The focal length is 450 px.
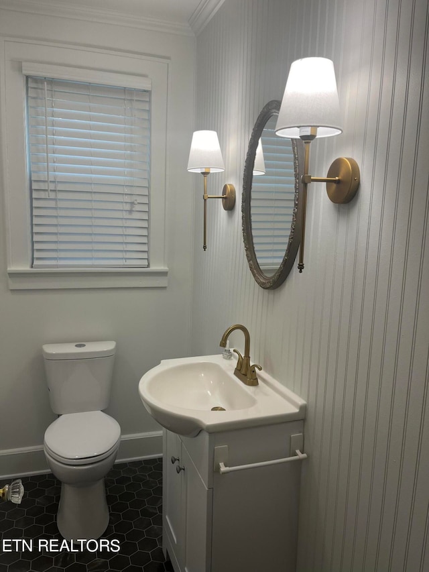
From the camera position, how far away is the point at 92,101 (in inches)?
100

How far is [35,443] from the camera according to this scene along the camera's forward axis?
8.86ft

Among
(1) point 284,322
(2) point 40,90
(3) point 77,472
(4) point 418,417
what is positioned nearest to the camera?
(4) point 418,417

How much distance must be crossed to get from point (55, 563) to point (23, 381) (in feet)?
3.33

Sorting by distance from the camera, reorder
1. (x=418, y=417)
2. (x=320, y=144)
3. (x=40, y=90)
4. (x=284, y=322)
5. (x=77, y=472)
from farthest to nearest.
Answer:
(x=40, y=90) > (x=77, y=472) > (x=284, y=322) > (x=320, y=144) > (x=418, y=417)

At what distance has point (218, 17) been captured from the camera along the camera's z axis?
228 cm

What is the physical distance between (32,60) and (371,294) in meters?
2.23

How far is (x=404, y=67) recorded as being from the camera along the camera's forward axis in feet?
3.41

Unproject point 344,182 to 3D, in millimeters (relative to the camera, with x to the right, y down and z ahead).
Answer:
(356, -283, 1227)

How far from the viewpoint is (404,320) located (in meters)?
1.05

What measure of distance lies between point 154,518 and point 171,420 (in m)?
1.12

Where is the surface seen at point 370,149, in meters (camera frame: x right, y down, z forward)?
(0.40, -0.35, 1.16)

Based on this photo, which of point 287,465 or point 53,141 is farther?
point 53,141

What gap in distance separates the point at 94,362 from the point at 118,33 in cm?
186

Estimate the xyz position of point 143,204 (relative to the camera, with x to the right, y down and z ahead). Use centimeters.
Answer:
(-43, -50, 273)

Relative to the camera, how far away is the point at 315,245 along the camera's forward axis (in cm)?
143

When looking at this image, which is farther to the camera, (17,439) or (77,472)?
(17,439)

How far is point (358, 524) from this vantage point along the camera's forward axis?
4.07 feet

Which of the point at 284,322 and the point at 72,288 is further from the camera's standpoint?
the point at 72,288

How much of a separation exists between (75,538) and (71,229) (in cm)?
161

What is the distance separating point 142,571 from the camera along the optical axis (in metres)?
1.96

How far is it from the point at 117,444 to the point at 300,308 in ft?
4.01

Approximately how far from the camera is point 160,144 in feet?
8.87
